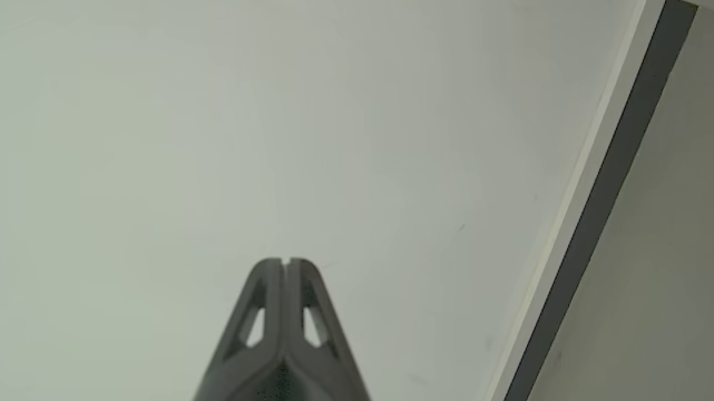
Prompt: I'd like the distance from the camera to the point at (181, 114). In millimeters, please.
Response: Around 606 mm.

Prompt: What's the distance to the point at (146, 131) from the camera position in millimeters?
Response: Around 608 mm.

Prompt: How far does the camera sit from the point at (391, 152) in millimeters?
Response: Around 675 mm.

